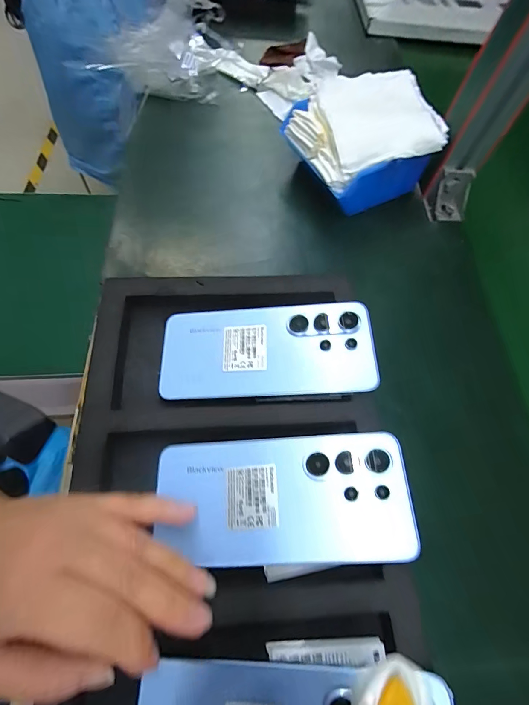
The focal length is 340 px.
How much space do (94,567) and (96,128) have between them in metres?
1.017

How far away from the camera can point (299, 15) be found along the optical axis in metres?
0.585

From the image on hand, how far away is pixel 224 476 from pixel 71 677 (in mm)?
119

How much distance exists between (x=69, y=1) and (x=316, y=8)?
0.471 metres

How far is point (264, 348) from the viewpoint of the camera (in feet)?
0.908

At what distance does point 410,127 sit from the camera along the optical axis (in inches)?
12.94

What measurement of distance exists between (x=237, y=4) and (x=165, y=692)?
855 millimetres

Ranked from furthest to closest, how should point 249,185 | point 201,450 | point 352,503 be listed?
point 249,185 > point 201,450 > point 352,503

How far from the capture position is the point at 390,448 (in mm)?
233

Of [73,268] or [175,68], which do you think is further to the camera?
[73,268]

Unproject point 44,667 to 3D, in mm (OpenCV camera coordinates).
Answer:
(-97, 139, 150)

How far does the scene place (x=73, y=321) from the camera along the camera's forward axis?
56.3 cm

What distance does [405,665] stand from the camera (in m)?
0.143

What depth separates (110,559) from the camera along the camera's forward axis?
0.538 feet

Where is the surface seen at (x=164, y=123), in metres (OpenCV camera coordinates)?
(-0.128, -0.294, 0.437)

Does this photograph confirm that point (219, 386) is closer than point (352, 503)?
No

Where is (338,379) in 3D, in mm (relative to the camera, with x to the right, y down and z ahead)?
(57, 21, 260)

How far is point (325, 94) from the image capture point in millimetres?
344

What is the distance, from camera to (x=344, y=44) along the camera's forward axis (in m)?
0.574

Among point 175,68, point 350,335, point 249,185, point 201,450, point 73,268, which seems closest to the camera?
point 201,450

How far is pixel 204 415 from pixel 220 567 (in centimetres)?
9.7
